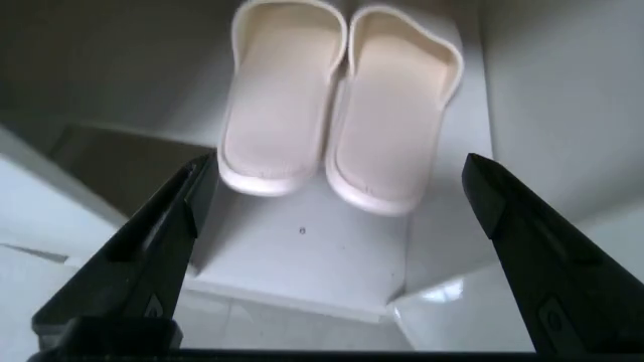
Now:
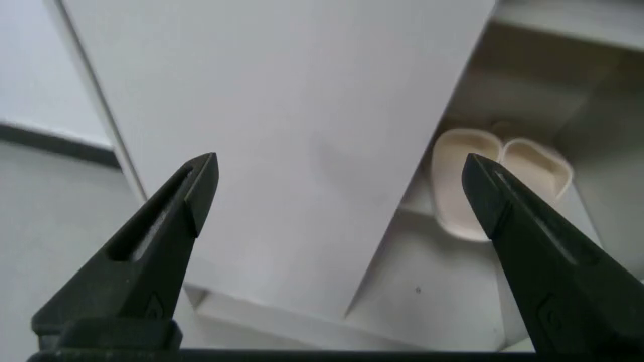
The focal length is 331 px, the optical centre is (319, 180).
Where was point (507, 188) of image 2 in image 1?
on the gripper
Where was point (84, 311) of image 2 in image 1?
on the gripper
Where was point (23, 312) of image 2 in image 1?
out of view
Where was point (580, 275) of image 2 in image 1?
on the gripper
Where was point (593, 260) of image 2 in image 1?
on the gripper
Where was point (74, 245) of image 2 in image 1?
out of view
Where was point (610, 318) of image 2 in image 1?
on the gripper
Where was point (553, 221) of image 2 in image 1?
on the gripper
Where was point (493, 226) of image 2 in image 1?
on the gripper
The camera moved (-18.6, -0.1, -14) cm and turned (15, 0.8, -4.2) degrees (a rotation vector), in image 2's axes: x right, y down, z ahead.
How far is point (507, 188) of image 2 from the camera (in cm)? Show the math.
Same point in image 1: it moves with the camera, so can't triangulate
Depth ~ 10.0 cm
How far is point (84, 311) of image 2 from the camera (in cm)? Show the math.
Same point in image 1: it moves with the camera, so can't triangulate
Depth ~ 6.2 cm
